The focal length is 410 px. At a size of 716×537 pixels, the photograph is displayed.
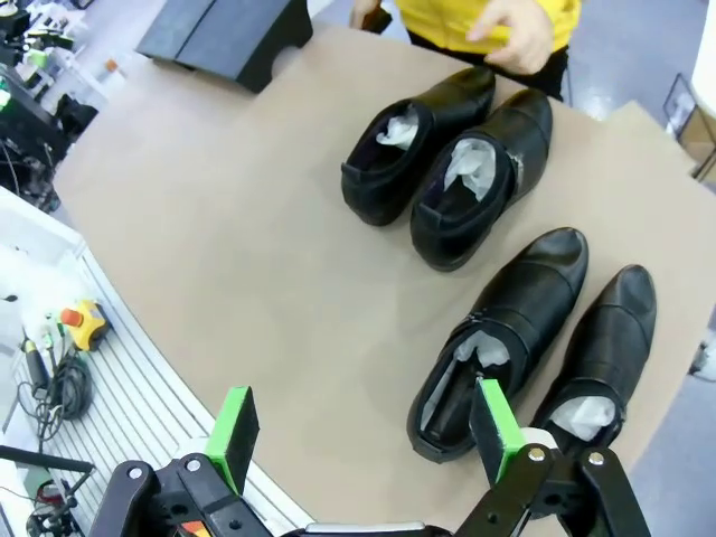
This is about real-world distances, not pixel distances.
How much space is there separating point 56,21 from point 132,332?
292.6 cm

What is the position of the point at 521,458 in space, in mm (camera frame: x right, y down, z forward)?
(42, 46, 90)

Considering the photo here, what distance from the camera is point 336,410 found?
0.427 m

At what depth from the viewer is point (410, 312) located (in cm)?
44.1

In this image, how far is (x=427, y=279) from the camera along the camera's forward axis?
17.59 inches

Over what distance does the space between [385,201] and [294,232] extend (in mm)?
138

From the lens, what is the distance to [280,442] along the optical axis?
1.414 feet

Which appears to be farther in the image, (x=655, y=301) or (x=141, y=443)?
(x=141, y=443)

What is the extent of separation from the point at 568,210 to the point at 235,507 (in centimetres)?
45.8

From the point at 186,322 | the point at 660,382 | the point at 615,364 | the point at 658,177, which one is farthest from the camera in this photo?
the point at 186,322

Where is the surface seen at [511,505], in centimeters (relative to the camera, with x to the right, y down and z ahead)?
(3.4, 5.0, 7.5)

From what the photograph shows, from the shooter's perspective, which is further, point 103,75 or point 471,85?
point 103,75

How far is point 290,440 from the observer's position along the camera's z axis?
1.406 feet

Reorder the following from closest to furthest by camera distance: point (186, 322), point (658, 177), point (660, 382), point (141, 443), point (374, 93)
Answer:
point (660, 382) < point (658, 177) < point (186, 322) < point (374, 93) < point (141, 443)

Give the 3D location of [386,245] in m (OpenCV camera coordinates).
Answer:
(0.035, -0.036, 0.474)

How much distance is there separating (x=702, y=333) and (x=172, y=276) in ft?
2.259

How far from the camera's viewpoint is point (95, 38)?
3.316 metres

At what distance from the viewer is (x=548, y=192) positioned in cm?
43.7

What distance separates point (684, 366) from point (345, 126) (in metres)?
0.529

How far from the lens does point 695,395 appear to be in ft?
3.263

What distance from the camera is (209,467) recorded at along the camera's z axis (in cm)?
9.1

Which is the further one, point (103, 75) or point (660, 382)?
point (103, 75)

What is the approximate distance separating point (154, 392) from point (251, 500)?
0.269m
